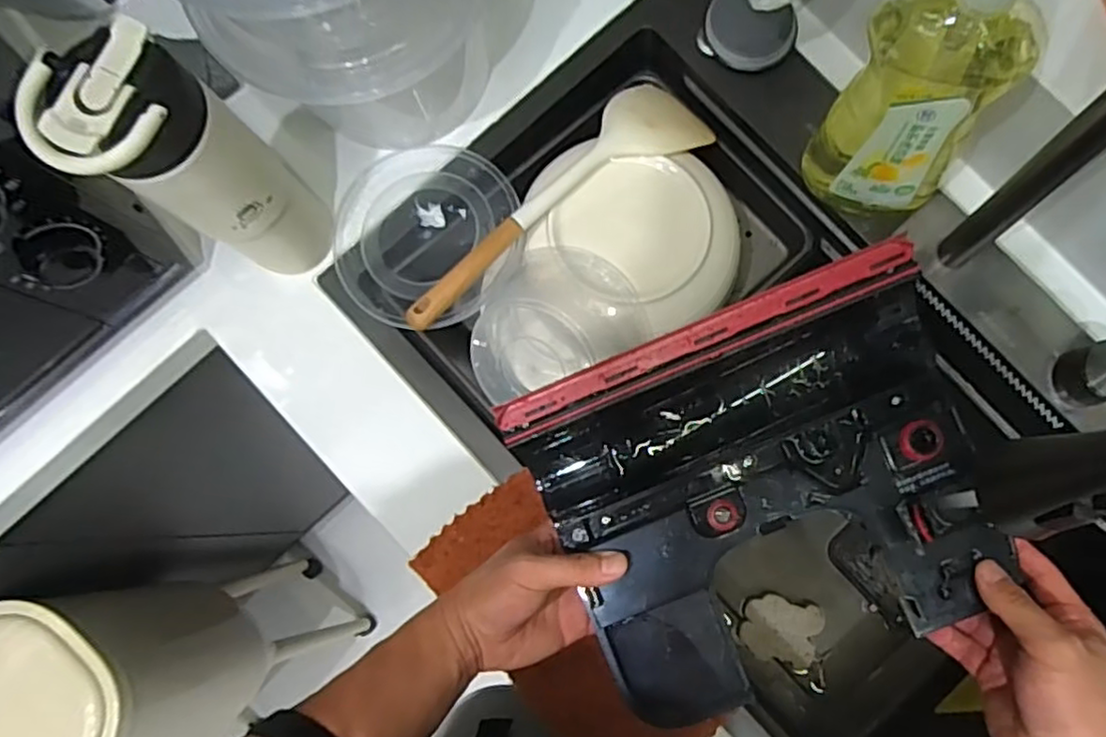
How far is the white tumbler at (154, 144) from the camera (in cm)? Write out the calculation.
Edges: (48, 51), (287, 275)
Physical size ≈ 23.7 cm
Apparent size = sqrt((287 - 48)^2 + (275 - 51)^2) = 328 px
Focal length ≈ 680 px
Distance from the camera = focal length * physical size / apparent size = 680 * 23.7 / 328 = 49.1 cm
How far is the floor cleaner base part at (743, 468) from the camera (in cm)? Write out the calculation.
Edges: (560, 545), (946, 382)
Physical size ≈ 26.7 cm
Apparent size = sqrt((946 - 560)^2 + (545 - 382)^2) = 419 px
Distance from the camera = focal length * physical size / apparent size = 680 * 26.7 / 419 = 43.3 cm
